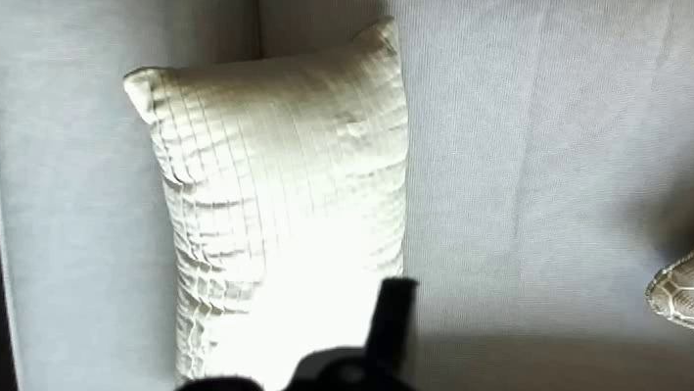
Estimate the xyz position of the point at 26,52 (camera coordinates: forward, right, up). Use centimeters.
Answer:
(82.5, -32.8, 14.7)

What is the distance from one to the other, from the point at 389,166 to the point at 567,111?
217mm

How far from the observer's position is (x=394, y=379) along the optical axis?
11.4cm

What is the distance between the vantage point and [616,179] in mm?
807

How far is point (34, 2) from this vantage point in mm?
811

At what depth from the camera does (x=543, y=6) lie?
76.9 cm

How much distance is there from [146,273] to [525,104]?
47.3 cm

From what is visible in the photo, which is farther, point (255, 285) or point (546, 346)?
point (546, 346)

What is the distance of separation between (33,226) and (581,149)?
0.626 meters

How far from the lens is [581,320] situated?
86.1cm

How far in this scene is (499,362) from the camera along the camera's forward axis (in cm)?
88.9

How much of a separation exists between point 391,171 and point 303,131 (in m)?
0.120

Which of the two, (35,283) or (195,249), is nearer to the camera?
(195,249)

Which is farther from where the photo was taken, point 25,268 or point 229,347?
point 25,268

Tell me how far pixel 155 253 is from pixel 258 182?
243mm

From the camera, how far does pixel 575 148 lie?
2.636 feet

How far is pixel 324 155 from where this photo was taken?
2.297ft

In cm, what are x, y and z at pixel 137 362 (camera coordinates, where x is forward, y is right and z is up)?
(89.2, -24.5, -19.9)

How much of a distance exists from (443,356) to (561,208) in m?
0.242

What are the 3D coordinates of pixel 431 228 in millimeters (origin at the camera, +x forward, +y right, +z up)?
(851, 101, -40)

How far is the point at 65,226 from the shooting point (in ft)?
2.838
